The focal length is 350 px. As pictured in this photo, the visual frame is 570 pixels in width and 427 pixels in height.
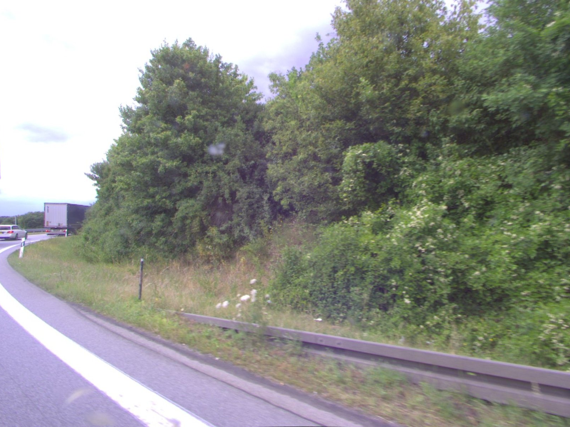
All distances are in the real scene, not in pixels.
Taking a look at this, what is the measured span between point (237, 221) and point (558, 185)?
8782 millimetres

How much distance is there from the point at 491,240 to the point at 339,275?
273cm

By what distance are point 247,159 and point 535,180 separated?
937 cm

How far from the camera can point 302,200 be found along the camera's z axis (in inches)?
464

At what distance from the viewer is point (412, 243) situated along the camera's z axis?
20.3 ft

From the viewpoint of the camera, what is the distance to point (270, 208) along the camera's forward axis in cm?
1241

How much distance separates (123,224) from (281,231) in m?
8.38

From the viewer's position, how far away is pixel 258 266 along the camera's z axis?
1042cm

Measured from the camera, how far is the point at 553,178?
5992 mm

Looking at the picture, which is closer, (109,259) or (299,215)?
(299,215)

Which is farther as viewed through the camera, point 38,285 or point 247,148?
point 247,148

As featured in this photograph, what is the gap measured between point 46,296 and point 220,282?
12.7ft

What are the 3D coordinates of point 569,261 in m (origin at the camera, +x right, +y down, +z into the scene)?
(4.37, 0.71, 5.17)

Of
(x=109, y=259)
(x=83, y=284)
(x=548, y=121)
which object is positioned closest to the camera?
(x=548, y=121)

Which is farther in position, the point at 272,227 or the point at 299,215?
the point at 299,215

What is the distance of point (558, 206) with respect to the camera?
5.28m

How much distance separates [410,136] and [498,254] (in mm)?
3374

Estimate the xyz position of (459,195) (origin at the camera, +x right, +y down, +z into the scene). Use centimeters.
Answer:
(354, -36, 694)

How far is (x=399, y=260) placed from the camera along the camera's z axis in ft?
19.8

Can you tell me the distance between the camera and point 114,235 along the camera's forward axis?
15.7m

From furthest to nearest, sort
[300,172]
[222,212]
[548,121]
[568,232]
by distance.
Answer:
[222,212] → [300,172] → [548,121] → [568,232]

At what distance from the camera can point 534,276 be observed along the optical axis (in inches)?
207

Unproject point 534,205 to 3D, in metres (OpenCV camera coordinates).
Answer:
(4.57, -0.15, 6.21)
